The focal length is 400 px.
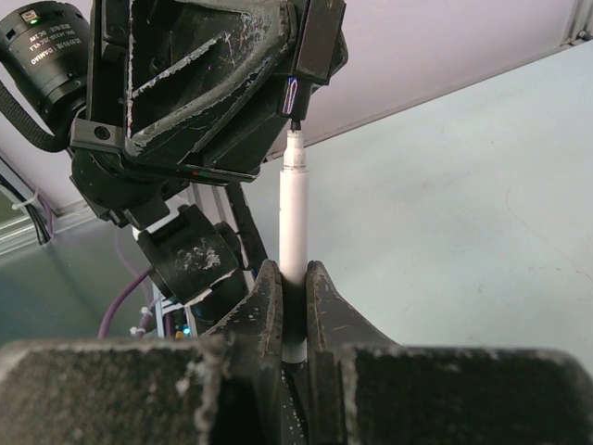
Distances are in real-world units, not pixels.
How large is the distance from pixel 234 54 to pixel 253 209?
0.47m

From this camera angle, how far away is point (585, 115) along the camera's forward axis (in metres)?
0.58

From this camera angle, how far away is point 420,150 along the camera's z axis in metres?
0.60

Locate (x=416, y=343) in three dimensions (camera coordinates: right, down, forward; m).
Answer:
(0.123, 0.124, 0.408)

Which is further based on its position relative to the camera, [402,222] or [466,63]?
[466,63]

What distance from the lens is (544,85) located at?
640 millimetres

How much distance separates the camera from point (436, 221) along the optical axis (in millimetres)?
505

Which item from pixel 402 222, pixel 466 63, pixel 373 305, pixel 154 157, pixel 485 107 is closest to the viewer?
pixel 154 157

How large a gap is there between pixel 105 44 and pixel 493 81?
68.1cm

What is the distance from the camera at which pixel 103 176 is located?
0.768 ft

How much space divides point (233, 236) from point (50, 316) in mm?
316

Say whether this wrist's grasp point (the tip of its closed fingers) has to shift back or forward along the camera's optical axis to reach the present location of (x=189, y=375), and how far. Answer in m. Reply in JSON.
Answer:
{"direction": "back", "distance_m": 0.115}

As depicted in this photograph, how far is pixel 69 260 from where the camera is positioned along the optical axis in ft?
1.95

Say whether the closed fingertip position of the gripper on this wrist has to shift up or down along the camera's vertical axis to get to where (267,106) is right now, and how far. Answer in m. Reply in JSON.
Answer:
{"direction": "up", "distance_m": 0.056}

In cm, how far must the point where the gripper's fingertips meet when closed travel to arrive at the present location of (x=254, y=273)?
37.1

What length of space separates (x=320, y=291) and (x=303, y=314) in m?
0.02

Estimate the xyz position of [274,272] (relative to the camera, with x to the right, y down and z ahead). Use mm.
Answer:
(-7, 16, 128)

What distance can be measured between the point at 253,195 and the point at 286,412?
32.4 cm

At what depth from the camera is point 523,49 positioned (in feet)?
2.48

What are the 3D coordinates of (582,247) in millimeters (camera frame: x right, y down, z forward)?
(319, 29, 439)

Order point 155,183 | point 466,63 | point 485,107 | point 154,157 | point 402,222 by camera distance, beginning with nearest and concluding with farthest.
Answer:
1. point 154,157
2. point 155,183
3. point 402,222
4. point 485,107
5. point 466,63

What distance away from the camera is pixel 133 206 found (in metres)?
0.27

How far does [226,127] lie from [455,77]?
2.397 ft

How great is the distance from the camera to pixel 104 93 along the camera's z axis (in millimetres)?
167

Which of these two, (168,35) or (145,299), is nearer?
(168,35)

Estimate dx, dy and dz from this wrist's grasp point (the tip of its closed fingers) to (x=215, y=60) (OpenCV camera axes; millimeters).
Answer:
(-27, -72, -17)

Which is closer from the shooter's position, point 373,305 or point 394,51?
point 373,305
